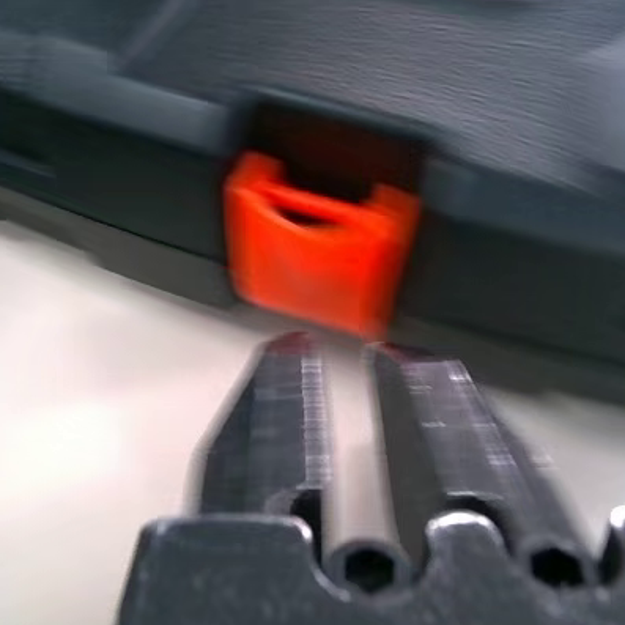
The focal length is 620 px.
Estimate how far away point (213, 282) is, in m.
0.137
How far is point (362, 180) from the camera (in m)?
0.108
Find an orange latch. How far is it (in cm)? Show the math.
Position in the image: (317, 258)
Edges: (225, 216), (401, 269)
Apparent size = √((401 - 225)² + (269 - 216)²) = 184 px
Real size ≈ 3.4 cm
Depth = focal length × real size / apparent size = 620 × 3.4 / 184 = 11.5 cm
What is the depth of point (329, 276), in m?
0.112
